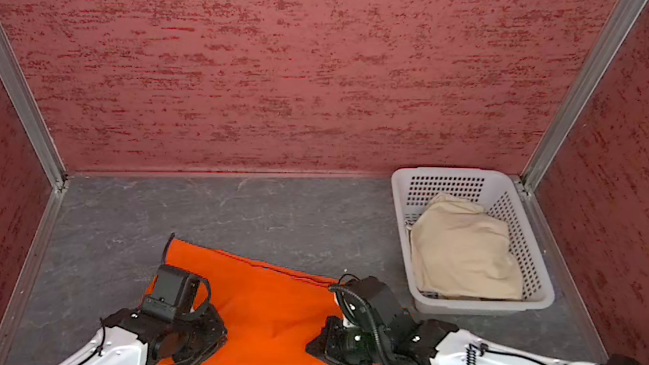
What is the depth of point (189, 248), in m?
1.072
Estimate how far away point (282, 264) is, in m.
1.069
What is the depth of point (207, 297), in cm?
75.1
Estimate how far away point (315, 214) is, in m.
1.165
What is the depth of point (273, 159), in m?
1.238
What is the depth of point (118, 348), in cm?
57.9
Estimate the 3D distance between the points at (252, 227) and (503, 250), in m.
0.539
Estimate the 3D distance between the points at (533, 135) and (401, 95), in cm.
36.2
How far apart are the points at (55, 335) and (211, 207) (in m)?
0.433
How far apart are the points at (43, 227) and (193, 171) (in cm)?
38.6
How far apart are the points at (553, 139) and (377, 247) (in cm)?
48.6
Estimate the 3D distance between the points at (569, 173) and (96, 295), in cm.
108.9
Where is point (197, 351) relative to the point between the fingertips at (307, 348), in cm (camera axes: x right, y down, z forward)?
-17.8, -1.7, -8.6
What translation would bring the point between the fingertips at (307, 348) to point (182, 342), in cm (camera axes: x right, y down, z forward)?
-19.3, -4.4, -13.6
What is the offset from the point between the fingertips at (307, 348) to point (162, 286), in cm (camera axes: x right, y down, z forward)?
-21.6, -12.9, -16.3
